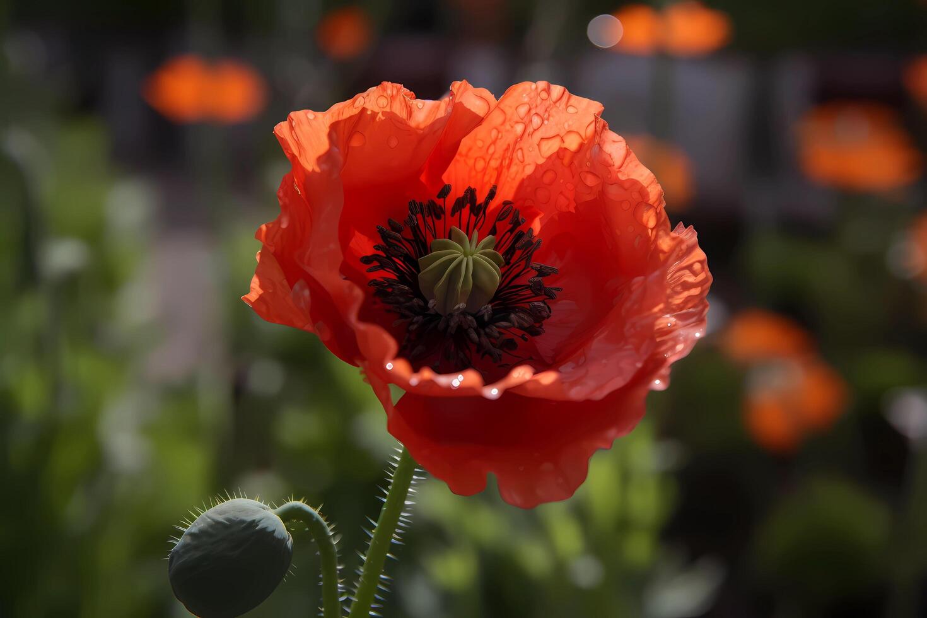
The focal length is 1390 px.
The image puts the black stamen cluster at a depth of 24.5 cm.
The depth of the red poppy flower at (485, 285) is 24.2 cm.
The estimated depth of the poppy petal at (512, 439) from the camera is 22.1 cm.
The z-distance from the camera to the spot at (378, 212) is 24.8 cm.
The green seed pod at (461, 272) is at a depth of 24.0 cm.
